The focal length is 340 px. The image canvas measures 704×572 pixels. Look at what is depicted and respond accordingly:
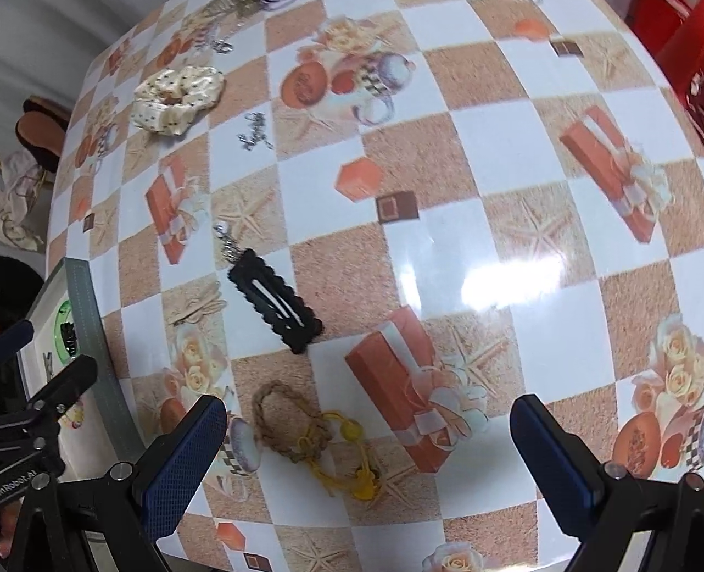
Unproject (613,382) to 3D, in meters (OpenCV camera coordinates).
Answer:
(0.164, 0.059, 0.159)

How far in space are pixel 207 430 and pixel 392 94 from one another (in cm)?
23.7

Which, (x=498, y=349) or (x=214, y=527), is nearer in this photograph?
(x=498, y=349)

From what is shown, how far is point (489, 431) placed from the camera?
17.9 centimetres

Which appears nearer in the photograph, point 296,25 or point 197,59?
point 296,25

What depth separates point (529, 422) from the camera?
8.5cm

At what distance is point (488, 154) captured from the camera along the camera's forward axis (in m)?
0.197

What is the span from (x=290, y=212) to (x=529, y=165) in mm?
165

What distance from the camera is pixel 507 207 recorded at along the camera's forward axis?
191 mm

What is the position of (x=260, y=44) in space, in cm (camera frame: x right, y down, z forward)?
(-9.3, -24.0, 26.5)

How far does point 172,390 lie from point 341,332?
160 millimetres

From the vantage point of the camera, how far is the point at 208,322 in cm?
24.0

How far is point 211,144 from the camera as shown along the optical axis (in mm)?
260

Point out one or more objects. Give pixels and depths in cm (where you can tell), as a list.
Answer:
- braided rope band (280, 422)
- black snap clip (273, 300): 22.4 cm
- yellow hair tie (346, 455)

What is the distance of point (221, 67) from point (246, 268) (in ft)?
0.738

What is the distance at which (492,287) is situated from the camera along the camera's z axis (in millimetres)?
189

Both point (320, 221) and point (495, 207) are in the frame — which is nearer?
point (495, 207)

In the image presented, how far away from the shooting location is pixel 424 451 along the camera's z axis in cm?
18.8
